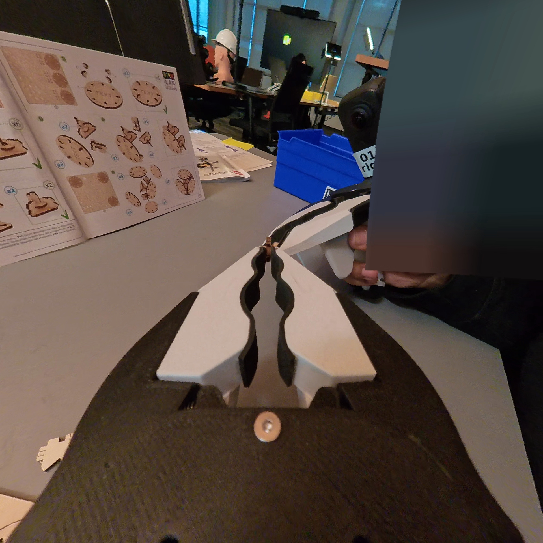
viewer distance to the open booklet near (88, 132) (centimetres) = 23.4
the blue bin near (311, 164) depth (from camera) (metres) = 0.416
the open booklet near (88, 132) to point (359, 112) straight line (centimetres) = 26.8
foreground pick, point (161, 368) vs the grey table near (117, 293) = point (161, 368)
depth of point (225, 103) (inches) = 97.5
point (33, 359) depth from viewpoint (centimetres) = 15.6
